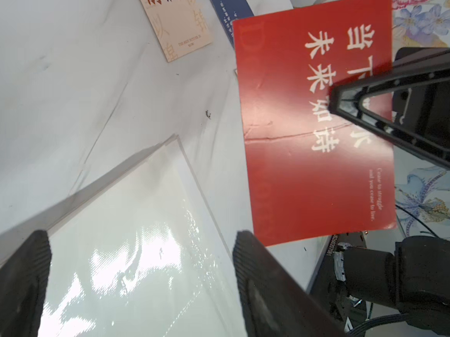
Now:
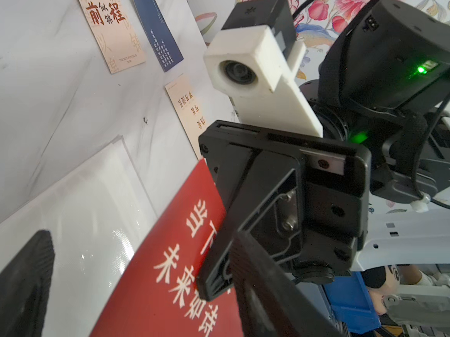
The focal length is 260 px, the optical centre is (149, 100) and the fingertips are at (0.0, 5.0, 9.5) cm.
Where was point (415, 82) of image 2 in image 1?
out of view
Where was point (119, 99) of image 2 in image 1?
[177, 91]
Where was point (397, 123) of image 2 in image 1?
out of view
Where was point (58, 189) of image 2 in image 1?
[102, 197]
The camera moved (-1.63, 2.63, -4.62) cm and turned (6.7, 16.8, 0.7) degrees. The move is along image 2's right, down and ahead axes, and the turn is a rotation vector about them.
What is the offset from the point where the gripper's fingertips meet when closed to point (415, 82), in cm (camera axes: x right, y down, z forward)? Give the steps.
Same point in image 1: out of view, so can't triangulate
Depth by eye: about 15.2 cm
Right of the camera = (x - centre x) * depth / focal length = (415 - 149) * 15.2 / 260 = 15.6 cm
Down from the camera = (y - centre y) * depth / focal length = (82 - 100) * 15.2 / 260 = -1.1 cm
From the fingertips = (right, down, depth) - fingertips = (15.6, -1.1, 15.2) - (0.0, 5.0, 9.5) = (15.6, -6.1, 5.7) cm
Between the fingers? no
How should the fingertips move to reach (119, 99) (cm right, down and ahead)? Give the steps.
Same point in image 1: (177, 91)
Lens distortion: small
Corrected for the turn = (177, 91) rotated by (-6.7, -16.8, -0.7) degrees = (100, 122)
Disparity in y = 122 - 99 = 23 px
Pixels from centre = 122 - 100 = 22 px
Depth = (focal length * move down - pixels from centre * move ahead) / disparity = (260 * 2.63 - 22 * (-4.62)) / 23 = (683.8 - (-101.64)) / 23 = 785.44 / 23 = 34.1 cm
Right of the camera = (x - centre x) * depth / focal length = (119 - 149) * 34.1 / 260 = -3.9 cm
Down from the camera = (y - centre y) * depth / focal length = (99 - 100) * 34.1 / 260 = -0.1 cm
From the fingertips = (right, down, depth) - fingertips = (-3.9, -0.1, 34.1) - (0.0, 5.0, 9.5) = (-3.9, -5.1, 24.6) cm
Between the fingers? no
